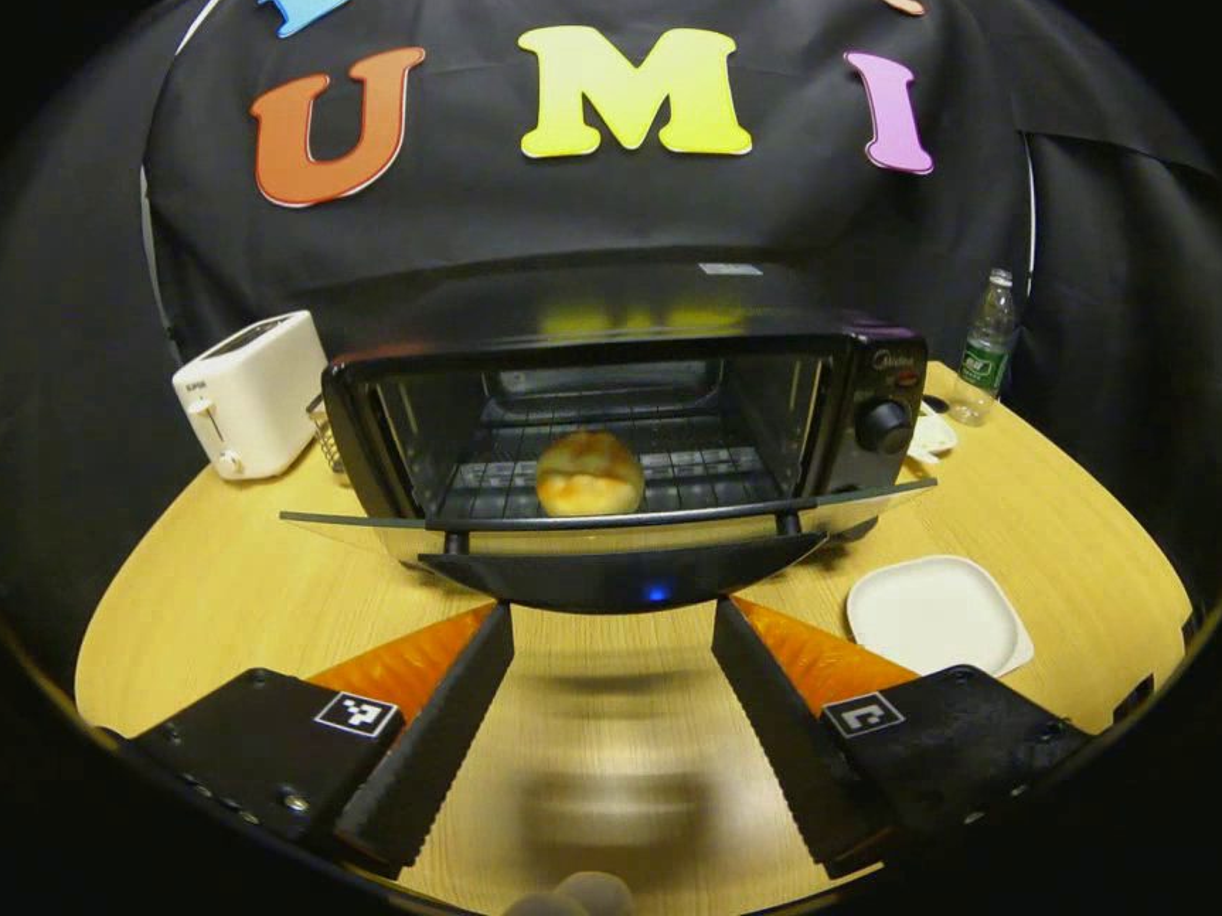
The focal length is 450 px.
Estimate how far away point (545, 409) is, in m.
0.387
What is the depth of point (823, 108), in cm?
47.2
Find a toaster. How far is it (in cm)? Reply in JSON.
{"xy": [252, 392], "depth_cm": 33.6}
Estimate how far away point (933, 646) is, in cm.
20.0
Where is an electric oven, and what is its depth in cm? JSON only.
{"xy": [627, 419], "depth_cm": 37.4}
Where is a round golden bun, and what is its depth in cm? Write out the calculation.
Location: (588, 473)
Edges: (537, 473), (640, 473)
Size in the image = 640 − 537 = 103 px
Physical size ≈ 5.8 cm
Distance from the camera = focal length × physical size ÷ size in the image = 450 × 5.8 ÷ 103 = 25.3 cm
